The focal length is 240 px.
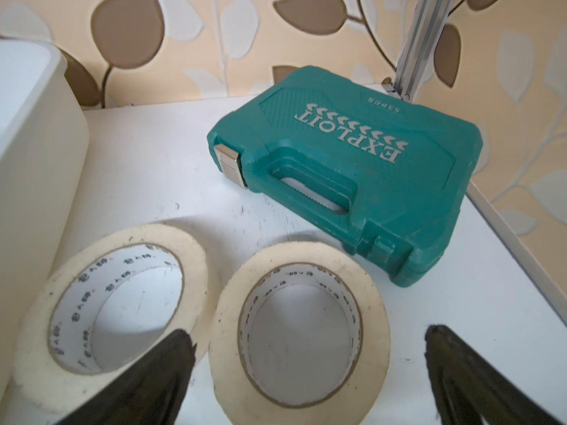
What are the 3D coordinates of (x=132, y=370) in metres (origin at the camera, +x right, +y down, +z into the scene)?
(-0.044, 0.043, 0.075)

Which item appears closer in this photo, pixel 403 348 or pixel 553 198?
pixel 403 348

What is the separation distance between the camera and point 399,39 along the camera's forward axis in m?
0.374

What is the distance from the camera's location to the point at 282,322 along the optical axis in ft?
0.622

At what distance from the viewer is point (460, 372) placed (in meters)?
0.071

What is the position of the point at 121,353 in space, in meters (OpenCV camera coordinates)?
(-0.116, 0.095, 0.184)

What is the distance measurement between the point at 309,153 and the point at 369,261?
4.35 inches

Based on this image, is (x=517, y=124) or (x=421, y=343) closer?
(x=421, y=343)

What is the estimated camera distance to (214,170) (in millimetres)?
290

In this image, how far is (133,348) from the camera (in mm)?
186

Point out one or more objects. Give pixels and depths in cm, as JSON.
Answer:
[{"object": "teal tool case", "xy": [346, 162], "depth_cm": 21.3}, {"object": "roll", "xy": [373, 305], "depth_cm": 15.7}]

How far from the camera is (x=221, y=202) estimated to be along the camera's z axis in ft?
0.858

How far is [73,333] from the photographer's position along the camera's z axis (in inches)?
6.92

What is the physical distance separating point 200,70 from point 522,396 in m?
0.432

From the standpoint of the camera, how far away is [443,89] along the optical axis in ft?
1.161

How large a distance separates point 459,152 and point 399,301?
143mm

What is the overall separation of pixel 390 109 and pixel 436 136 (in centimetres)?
5.7

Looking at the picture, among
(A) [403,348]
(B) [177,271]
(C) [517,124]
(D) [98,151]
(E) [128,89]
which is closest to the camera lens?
(A) [403,348]
